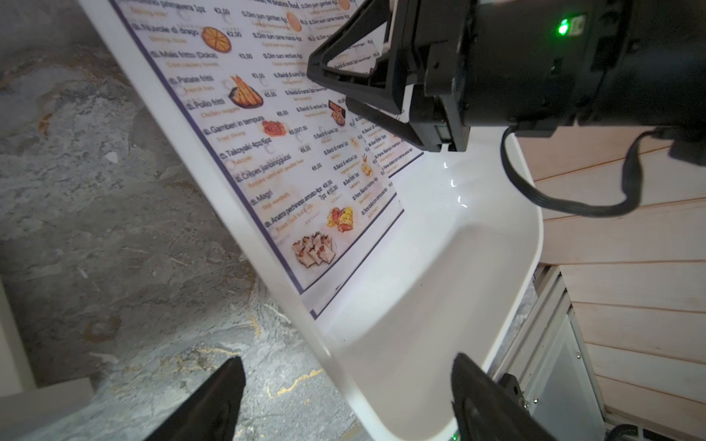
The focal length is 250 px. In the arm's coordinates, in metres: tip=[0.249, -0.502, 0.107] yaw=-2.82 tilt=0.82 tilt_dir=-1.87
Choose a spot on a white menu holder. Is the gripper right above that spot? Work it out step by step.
White menu holder: pixel (427, 302)
Going straight down, the gripper lands at: (278, 324)
Offset right in the picture ≈ 0.140 m
Offset up in the picture ≈ 0.005 m
Picture right, in the arm's axes = (cos(yaw), sin(yaw)) = (cos(-2.82), sin(-2.82)) = (-0.949, -0.316)
Picture up, in the arm's axes = (-sin(yaw), cos(yaw)) = (0.316, -0.949)
Move = offset right × picture right + offset up × picture up = 0.140 × (-0.949, -0.316) + 0.005 × (0.316, -0.949) = (-0.131, -0.049) m
New position = tip + move = (0.249, -0.502) + (-0.131, -0.049) = (0.118, -0.551) m
Distance to move = √((-0.131)² + (-0.049)²) = 0.140 m
Lined up (within 0.02 m)? 0.140 ≥ 0.02, so no
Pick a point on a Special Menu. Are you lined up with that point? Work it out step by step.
Special Menu: pixel (307, 162)
Going straight down, the gripper lands at: (278, 324)
Offset right in the picture ≈ 0.014 m
Offset up in the picture ≈ 0.109 m
Picture right, in the arm's axes = (cos(yaw), sin(yaw)) = (cos(-2.82), sin(-2.82)) = (-0.949, -0.316)
Picture up, in the arm's axes = (-sin(yaw), cos(yaw)) = (0.316, -0.949)
Move = offset right × picture right + offset up × picture up = 0.014 × (-0.949, -0.316) + 0.109 × (0.316, -0.949) = (0.021, -0.108) m
New position = tip + move = (0.249, -0.502) + (0.021, -0.108) = (0.270, -0.610) m
Distance to move = √(0.021² + (-0.108)²) = 0.110 m
Lined up (within 0.02 m)? 0.110 ≥ 0.02, so no
